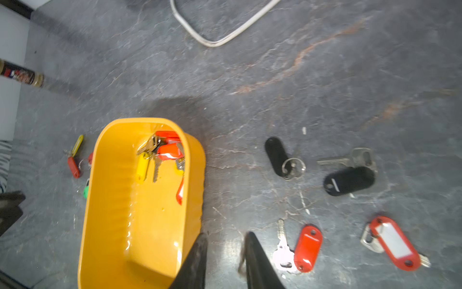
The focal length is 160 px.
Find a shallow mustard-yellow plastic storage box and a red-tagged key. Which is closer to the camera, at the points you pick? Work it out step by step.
Shallow mustard-yellow plastic storage box: at (142, 231), depth: about 27.0 cm
Red-tagged key: at (310, 239), depth: about 18.4 cm
Compare the depths: 18.4 < 27.0
Closer: red-tagged key
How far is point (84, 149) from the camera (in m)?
0.349
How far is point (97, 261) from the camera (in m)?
0.229
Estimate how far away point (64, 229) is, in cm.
34.6
